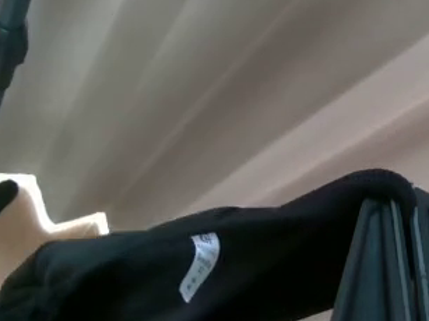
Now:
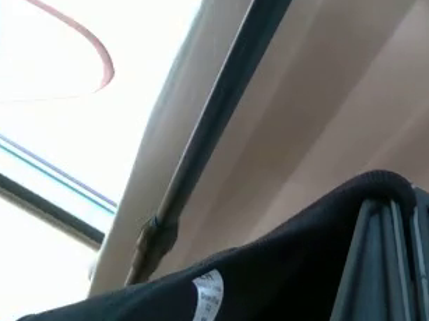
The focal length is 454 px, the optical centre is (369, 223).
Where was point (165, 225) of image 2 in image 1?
[13, 26]
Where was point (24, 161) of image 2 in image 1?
out of view
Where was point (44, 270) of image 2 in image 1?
out of view
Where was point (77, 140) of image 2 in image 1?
out of view
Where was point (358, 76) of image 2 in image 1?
out of view
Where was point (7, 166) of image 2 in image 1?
out of view
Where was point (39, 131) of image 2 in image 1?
out of view
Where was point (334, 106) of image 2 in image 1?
out of view
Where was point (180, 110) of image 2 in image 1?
out of view
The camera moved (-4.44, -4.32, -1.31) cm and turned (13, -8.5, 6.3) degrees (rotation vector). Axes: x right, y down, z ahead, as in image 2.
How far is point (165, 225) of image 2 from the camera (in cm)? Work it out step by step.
Match in image 1: (13, 26)
Lens distortion: too large to triangulate
Estimated depth ≈ 43.4 cm
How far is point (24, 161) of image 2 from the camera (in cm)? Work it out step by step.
Match in image 1: out of view, so can't triangulate
Estimated depth ≈ 114.2 cm
